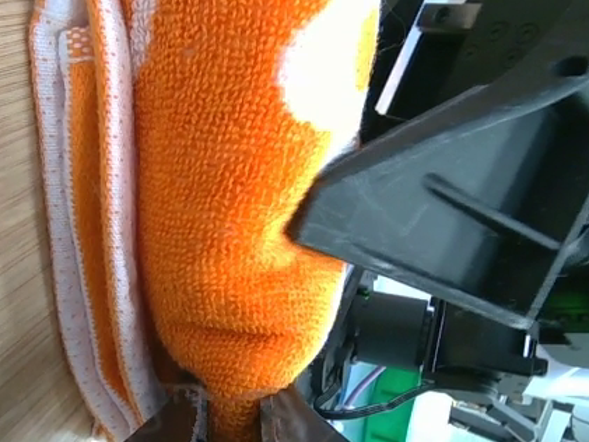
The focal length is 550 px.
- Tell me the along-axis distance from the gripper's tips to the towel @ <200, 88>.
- 1.7 cm
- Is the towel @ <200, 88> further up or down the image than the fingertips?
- up
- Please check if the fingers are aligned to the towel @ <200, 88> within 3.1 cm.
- no
